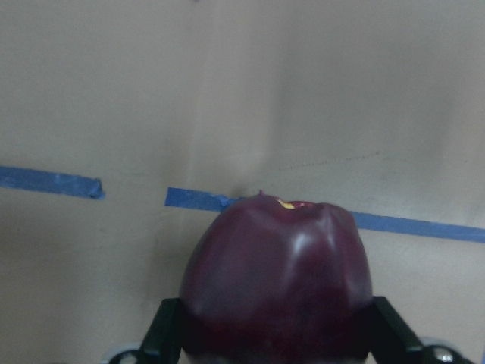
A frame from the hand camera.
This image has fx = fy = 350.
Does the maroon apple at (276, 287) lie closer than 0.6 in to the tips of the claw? No.
